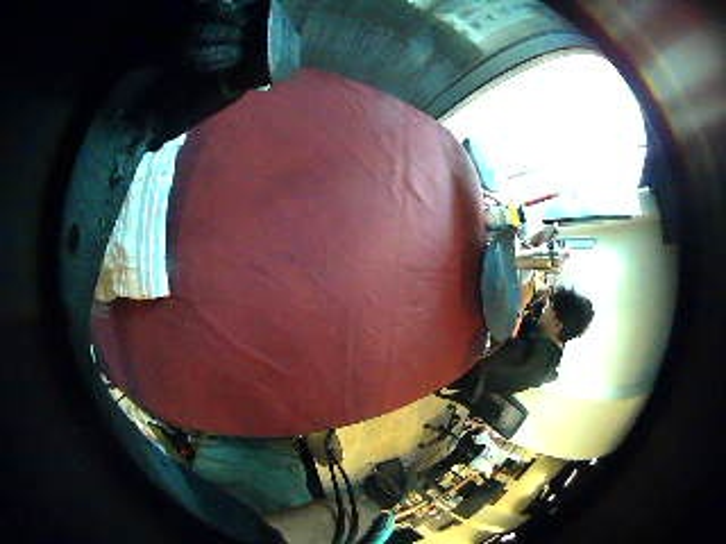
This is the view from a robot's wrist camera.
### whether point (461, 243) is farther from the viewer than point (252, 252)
Yes

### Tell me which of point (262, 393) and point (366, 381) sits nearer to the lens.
Point (262, 393)

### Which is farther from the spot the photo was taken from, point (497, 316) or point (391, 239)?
Point (497, 316)

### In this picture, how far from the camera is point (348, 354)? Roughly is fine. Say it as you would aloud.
Thirty-one centimetres

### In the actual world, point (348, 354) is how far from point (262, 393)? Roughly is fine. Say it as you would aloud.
Nineteen centimetres

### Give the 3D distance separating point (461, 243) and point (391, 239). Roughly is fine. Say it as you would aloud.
Twenty-five centimetres

